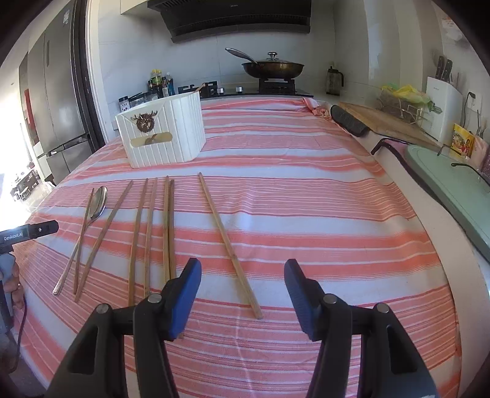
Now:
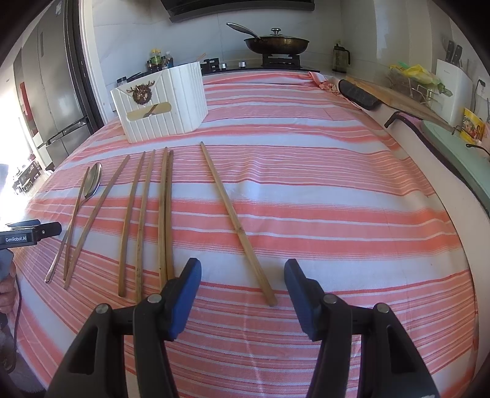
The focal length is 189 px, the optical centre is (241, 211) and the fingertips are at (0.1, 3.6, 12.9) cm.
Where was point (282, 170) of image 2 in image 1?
[271, 202]
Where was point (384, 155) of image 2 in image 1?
[367, 183]
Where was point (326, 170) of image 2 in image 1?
[311, 201]
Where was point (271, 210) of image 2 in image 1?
[260, 239]
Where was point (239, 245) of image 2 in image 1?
[232, 269]
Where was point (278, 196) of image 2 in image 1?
[266, 226]
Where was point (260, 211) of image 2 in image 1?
[250, 240]
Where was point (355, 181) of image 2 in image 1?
[337, 210]
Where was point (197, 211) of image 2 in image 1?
[196, 238]
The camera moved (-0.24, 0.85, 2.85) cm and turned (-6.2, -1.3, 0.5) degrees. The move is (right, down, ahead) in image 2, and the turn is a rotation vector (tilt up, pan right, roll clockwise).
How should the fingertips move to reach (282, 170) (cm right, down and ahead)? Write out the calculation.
In image 1: (271, 202)
Lens distortion: too large to triangulate
Estimated depth ≈ 20.2 cm
Right of the camera ≈ 4.5 cm
Down from the camera ≈ -4.6 cm
Offset = (right, down, depth) - fingertips = (4.5, -4.6, 20.2) - (0.1, 3.6, 12.9) = (4.4, -8.2, 7.3) cm
Between the fingers? no
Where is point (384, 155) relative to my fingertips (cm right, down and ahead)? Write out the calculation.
In image 1: (367, 183)
Lens distortion: too large to triangulate
Estimated depth ≈ 20.2 cm
Right of the camera ≈ 20.2 cm
Down from the camera ≈ -7.9 cm
Offset = (right, down, depth) - fingertips = (20.2, -7.9, 20.2) - (0.1, 3.6, 12.9) = (20.1, -11.5, 7.3) cm
Between the fingers? no
